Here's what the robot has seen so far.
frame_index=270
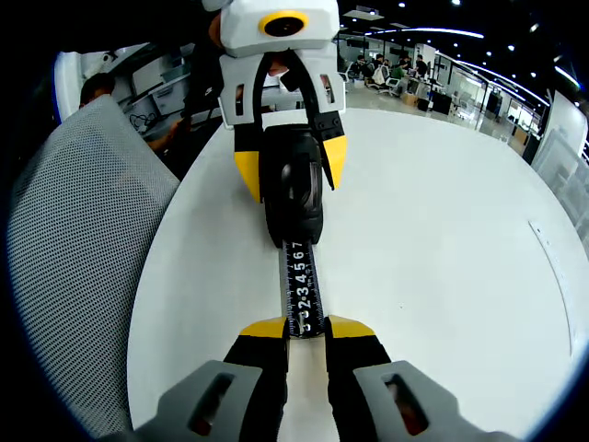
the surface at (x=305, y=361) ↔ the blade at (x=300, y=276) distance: 6.1 cm.
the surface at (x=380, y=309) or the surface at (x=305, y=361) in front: The surface at (x=305, y=361).
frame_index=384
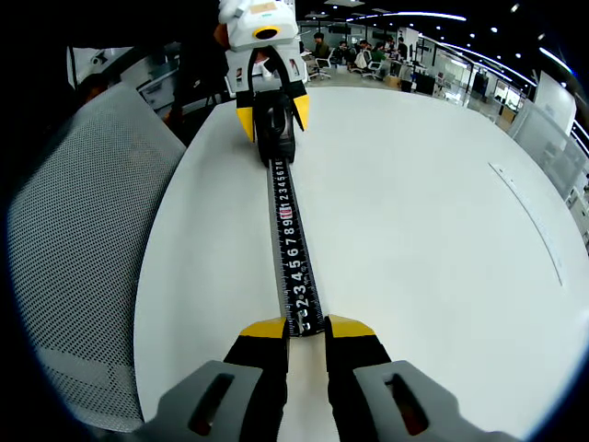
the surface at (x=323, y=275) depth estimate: 14.7 cm.
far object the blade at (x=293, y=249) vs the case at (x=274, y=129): The case.
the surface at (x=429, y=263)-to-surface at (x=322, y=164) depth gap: 8.6 cm.
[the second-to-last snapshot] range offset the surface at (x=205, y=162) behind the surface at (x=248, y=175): 13.3 cm.
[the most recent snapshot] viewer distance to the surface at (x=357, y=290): 13.8 cm.
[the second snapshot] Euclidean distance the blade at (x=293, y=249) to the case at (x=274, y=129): 13.9 cm.
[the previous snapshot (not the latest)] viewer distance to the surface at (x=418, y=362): 9.6 cm.
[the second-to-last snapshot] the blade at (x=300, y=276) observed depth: 13.6 cm.
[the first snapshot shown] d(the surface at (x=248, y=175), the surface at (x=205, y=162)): 18.9 cm.
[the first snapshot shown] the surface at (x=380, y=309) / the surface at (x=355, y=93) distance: 471.1 cm.
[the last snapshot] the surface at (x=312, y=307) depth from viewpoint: 11.7 cm.
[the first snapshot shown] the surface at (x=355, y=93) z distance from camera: 351.6 cm.
